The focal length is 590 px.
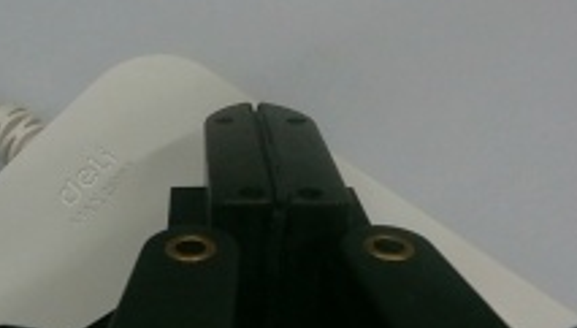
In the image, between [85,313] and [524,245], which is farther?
[524,245]

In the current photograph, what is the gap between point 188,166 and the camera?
11.4 cm

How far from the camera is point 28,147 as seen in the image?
11.2 cm

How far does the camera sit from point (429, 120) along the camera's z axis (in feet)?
0.527

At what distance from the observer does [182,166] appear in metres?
0.114

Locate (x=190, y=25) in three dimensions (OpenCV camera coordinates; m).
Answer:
(-0.028, -0.039, 0.167)

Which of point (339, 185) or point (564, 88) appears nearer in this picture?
point (339, 185)

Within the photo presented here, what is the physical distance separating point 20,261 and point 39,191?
0.56 inches

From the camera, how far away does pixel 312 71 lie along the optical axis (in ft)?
0.539

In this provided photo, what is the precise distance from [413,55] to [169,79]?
0.251 feet

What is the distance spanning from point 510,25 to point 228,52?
81 mm

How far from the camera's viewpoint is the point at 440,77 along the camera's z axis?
0.167 meters

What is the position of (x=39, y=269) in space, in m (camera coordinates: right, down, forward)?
(-0.045, 0.019, 0.102)

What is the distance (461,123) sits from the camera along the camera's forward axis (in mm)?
161

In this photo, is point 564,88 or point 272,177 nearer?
point 272,177

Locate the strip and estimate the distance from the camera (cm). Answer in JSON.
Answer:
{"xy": [77, 201], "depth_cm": 10.8}

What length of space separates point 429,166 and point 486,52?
0.133 ft

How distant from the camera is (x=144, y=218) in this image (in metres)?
0.108
